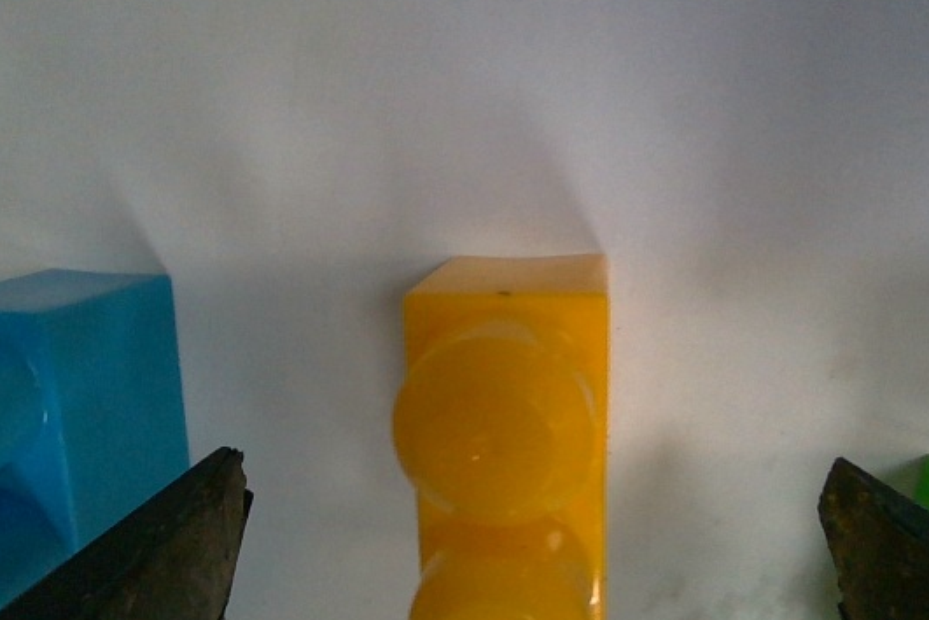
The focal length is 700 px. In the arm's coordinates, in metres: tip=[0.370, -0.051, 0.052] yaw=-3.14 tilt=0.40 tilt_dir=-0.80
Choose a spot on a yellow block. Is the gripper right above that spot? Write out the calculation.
Yellow block: pixel (504, 487)
Where the gripper would land: (530, 474)
Offset right in the image ≈ -0.002 m
Offset up in the image ≈ 0.000 m
Image right, in the arm's axes = (cos(yaw), sin(yaw)) = (cos(-3.14), sin(-3.14)) = (-1.000, -0.002)
Image up, in the arm's axes = (-sin(yaw), cos(yaw)) = (0.002, -1.000)
Move = offset right · image right + offset up · image up = -0.002 · (-1.000, -0.002) + 0.000 · (0.002, -1.000) = (0.002, 0.000) m
New position = tip + move = (0.370, -0.051) + (0.002, 0.000) = (0.372, -0.051) m
Length of the move = √(0.002² + 0.000²) = 0.002 m
Lined up (within 0.02 m)? 0.002 < 0.02, so yes
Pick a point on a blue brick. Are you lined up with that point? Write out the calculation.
Blue brick: pixel (23, 426)
Where the gripper would land: (530, 474)
Offset right in the image ≈ -0.091 m
Offset up in the image ≈ -0.004 m
Image right, in the arm's axes = (cos(yaw), sin(yaw)) = (cos(-3.14), sin(-3.14)) = (-1.000, -0.002)
Image up, in the arm's axes = (-sin(yaw), cos(yaw)) = (0.002, -1.000)
Move = offset right · image right + offset up · image up = -0.091 · (-1.000, -0.002) + (-0.004) · (0.002, -1.000) = (0.091, 0.004) m
New position = tip + move = (0.370, -0.051) + (0.091, 0.004) = (0.461, -0.047) m
Length of the move = √(0.091² + 0.004²) = 0.091 m
Lined up (within 0.02 m)? 0.091 ≥ 0.02, so no
